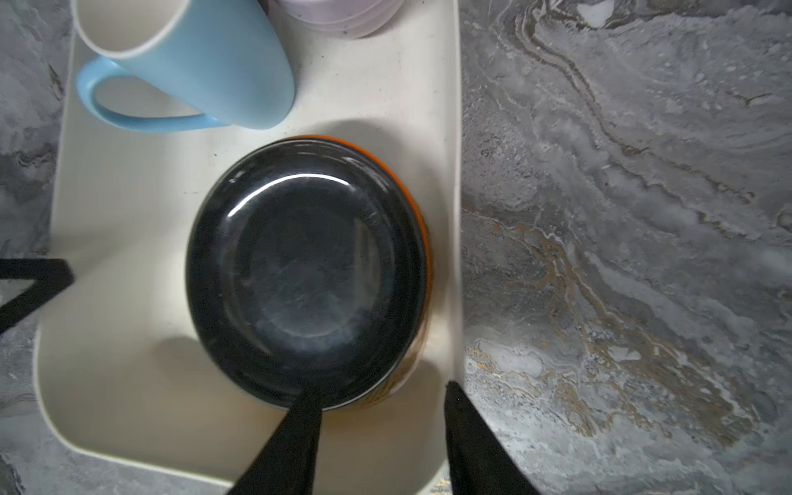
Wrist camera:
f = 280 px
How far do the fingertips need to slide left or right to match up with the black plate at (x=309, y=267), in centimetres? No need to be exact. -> Left 4cm
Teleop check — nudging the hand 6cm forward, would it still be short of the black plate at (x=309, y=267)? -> Yes
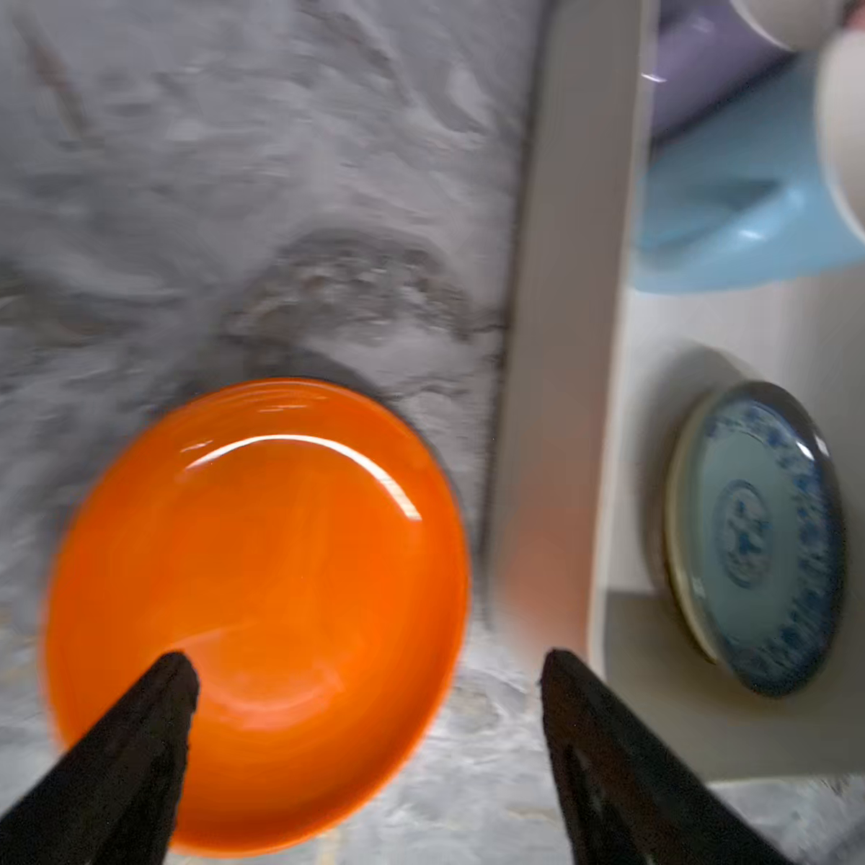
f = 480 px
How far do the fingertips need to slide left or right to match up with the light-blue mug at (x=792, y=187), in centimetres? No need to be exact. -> Right 16cm
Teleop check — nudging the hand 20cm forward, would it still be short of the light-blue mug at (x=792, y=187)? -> No
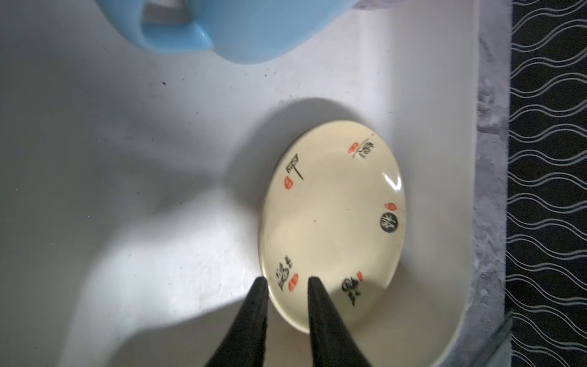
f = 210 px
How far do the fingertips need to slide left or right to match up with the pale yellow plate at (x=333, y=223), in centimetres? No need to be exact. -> Right 4cm
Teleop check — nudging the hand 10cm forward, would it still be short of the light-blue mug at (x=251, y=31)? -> No
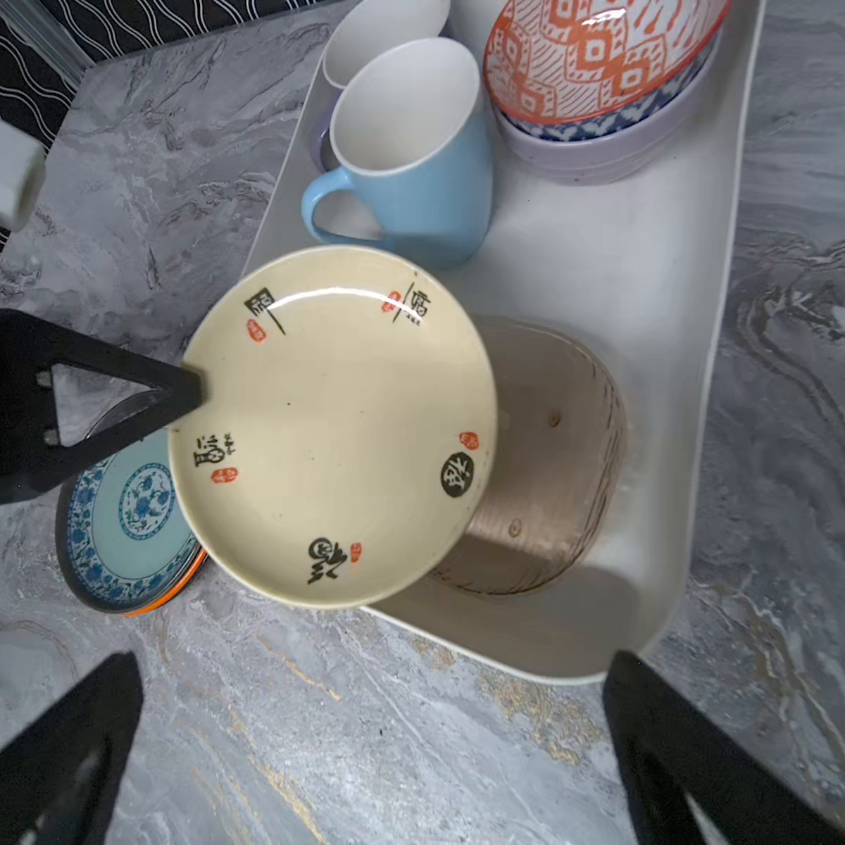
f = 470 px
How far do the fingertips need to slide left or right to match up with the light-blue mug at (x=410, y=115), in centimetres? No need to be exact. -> Right 3cm
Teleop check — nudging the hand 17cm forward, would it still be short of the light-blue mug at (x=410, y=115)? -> Yes
